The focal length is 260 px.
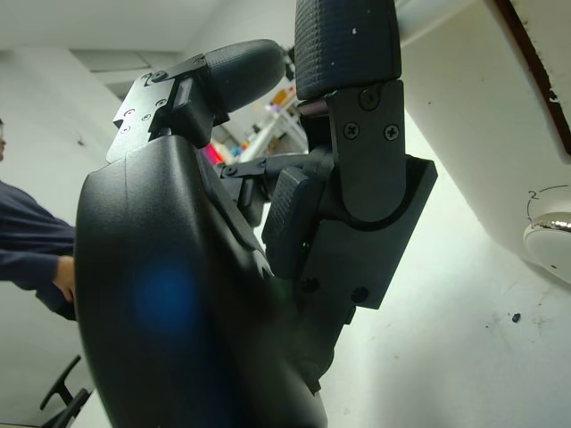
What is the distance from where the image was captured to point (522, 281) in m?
0.129

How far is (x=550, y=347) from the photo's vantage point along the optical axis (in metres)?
0.103

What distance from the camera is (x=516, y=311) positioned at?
122 millimetres

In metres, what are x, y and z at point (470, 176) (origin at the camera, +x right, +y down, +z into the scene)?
(0.082, -0.013, 0.113)

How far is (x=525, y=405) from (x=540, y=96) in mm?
112

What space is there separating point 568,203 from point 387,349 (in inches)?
4.55

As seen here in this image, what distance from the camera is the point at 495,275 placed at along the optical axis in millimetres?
140

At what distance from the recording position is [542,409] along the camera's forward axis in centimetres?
9.2

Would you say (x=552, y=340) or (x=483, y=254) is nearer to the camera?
(x=552, y=340)

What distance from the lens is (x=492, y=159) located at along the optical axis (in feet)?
0.315

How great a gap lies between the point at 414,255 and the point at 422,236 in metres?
0.018

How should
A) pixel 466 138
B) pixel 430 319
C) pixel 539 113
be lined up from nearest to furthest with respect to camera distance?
1. pixel 539 113
2. pixel 466 138
3. pixel 430 319

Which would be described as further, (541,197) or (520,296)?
(520,296)

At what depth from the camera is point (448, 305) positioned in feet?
0.482

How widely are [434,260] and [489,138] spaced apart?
10.7 centimetres

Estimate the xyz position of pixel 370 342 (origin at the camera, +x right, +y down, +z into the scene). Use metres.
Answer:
(0.057, 0.084, 0.164)

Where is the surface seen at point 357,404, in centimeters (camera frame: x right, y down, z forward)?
(4.3, 10.7, 14.3)

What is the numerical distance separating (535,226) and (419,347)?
0.295 ft

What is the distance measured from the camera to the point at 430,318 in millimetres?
149

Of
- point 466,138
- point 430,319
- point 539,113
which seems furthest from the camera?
point 430,319

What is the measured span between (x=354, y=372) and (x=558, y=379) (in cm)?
9.4

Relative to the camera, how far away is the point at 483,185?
110 millimetres

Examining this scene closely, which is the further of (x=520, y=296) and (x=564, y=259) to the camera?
(x=520, y=296)
